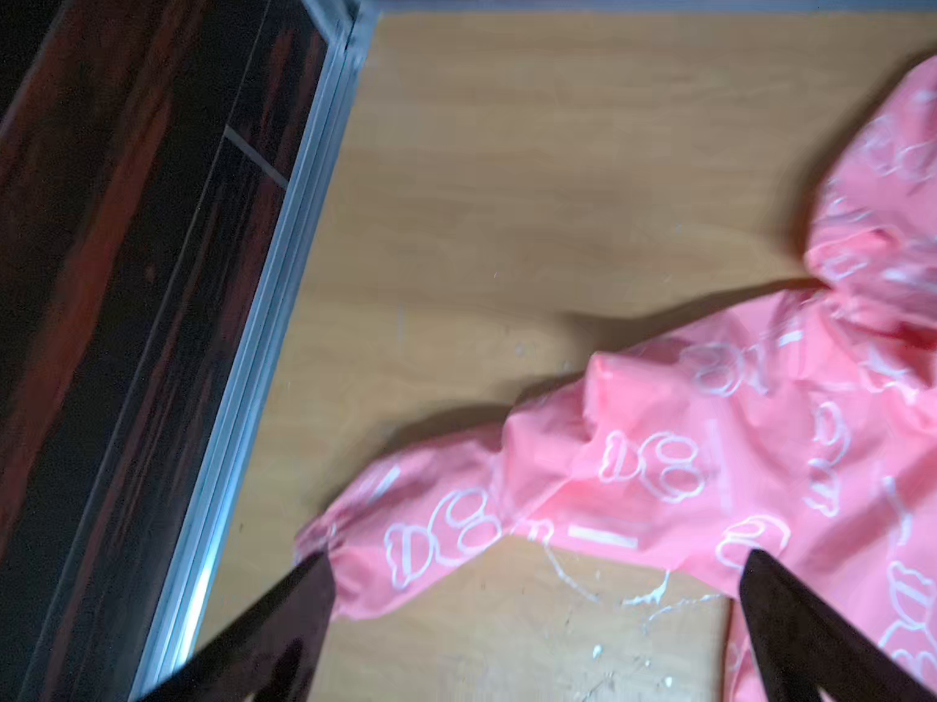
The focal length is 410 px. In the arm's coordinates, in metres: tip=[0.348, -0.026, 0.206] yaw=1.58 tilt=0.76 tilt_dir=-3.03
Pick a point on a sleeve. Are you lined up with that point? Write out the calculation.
Sleeve: pixel (500, 489)
Where the gripper would land, going straight down: (546, 499)
Error right in the image ≈ -0.031 m
Error up in the image ≈ 0.006 m
Image right, in the arm's axes = (cos(yaw), sin(yaw)) = (cos(1.58), sin(1.58)) = (-0.009, 1.000)
Image up, in the arm's axes = (-sin(yaw), cos(yaw)) = (-1.000, -0.009)
Move = error right × image right + error up × image up = -0.031 × (-0.009, 1.000) + 0.006 × (-1.000, -0.009) = (-0.006, -0.031) m
Target = tip + move = (0.348, -0.026) + (-0.006, -0.031) = (0.342, -0.057) m
Length of the move = √((-0.006)² + (-0.031)²) = 0.032 m
Lined up (within 0.02 m)? 0.032 ≥ 0.02, so no
